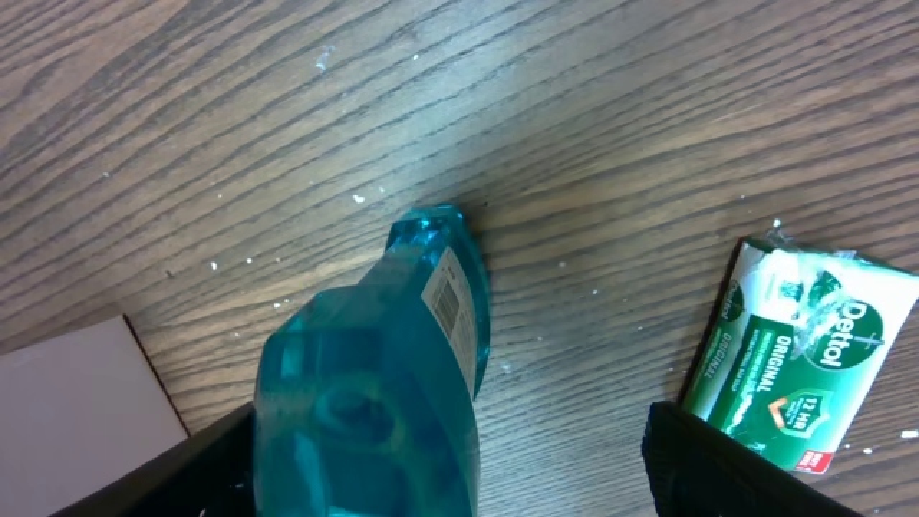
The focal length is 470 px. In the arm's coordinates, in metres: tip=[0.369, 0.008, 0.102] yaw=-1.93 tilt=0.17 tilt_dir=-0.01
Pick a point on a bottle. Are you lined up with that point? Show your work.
Bottle: pixel (381, 375)
Spot straight below the gripper: (454, 427)
Offset right in the image ≈ -0.010 m
Offset up in the image ≈ 0.022 m
Image right, in the arm's axes = (cos(yaw), sin(yaw)) = (cos(-1.93), sin(-1.93)) = (-0.352, -0.936)
Image up, in the arm's axes = (-sin(yaw), cos(yaw)) = (0.936, -0.352)
Move = offset right · image right + offset up · image up = -0.010 · (-0.352, -0.936) + 0.022 · (0.936, -0.352) = (0.024, 0.002) m
Goal = tip + move = (0.369, 0.008) + (0.024, 0.002) = (0.393, 0.010) m
Length of the move = √(0.024² + 0.002²) = 0.024 m
Lined up (within 0.02 m)? 0.024 ≥ 0.02, so no
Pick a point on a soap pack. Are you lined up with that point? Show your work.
Soap pack: pixel (797, 361)
Spot straight below the gripper: (454, 427)
Offset right in the image ≈ 0.122 m
Offset up in the image ≈ -0.023 m (measured parallel to the ground, though from here the point appears above the landing spot)
Image right, in the arm's axes = (cos(yaw), sin(yaw)) = (cos(-1.93), sin(-1.93)) = (-0.352, -0.936)
Image up, in the arm's axes = (-sin(yaw), cos(yaw)) = (0.936, -0.352)
Move = offset right · image right + offset up · image up = 0.122 · (-0.352, -0.936) + (-0.023) · (0.936, -0.352) = (-0.064, -0.106) m
Goal = tip + move = (0.369, 0.008) + (-0.064, -0.106) = (0.305, -0.098) m
Length of the move = √((-0.064)² + (-0.106)²) = 0.124 m
Lined up (within 0.02 m)? 0.124 ≥ 0.02, so no
